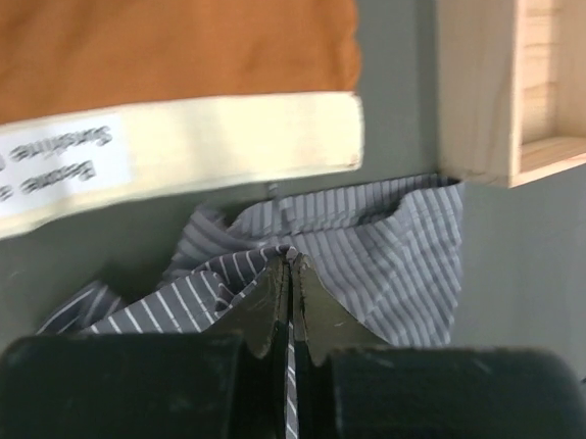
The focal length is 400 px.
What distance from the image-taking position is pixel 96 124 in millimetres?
151

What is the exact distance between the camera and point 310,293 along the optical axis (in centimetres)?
10.4

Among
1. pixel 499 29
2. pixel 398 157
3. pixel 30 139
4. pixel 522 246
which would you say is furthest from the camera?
pixel 522 246

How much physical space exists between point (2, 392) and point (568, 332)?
45.6cm

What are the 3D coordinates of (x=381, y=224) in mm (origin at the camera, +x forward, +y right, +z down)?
(235, 52, 3)

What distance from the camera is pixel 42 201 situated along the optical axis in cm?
14.8

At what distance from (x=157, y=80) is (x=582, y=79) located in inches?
10.81

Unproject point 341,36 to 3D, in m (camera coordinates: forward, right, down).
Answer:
(0.188, 0.023, -0.087)

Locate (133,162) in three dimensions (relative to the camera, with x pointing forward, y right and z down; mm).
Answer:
(162, -65, -23)

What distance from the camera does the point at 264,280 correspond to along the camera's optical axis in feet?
0.38

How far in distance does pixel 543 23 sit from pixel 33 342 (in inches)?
12.82

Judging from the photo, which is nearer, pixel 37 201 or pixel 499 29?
pixel 37 201

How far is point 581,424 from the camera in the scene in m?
0.03

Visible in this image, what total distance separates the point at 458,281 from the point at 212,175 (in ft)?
0.60

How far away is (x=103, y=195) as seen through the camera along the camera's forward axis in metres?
0.16

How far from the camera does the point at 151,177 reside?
16.7cm

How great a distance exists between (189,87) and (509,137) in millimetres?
160

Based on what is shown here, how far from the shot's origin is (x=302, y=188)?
8.16 inches

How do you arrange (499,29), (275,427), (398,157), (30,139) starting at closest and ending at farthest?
(275,427), (30,139), (499,29), (398,157)

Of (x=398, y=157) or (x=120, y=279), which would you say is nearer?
(x=120, y=279)

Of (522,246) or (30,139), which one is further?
(522,246)

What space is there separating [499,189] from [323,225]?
0.15 meters

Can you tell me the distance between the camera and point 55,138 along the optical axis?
0.15m
